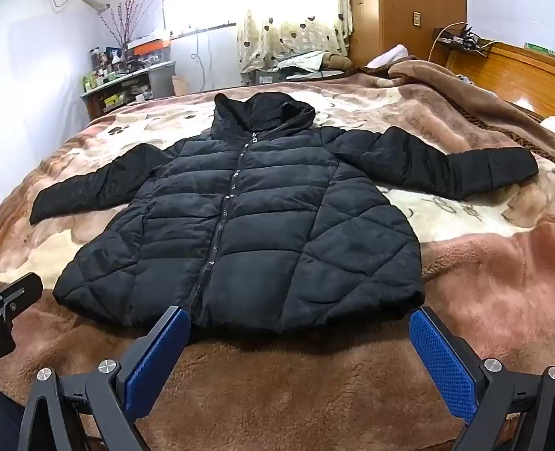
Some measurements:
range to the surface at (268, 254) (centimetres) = 31
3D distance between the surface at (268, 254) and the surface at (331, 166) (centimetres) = 26
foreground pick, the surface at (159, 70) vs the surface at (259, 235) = surface at (259, 235)
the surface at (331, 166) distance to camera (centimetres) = 49
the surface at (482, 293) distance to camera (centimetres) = 26
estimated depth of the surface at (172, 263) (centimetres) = 32
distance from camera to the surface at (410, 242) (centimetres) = 28
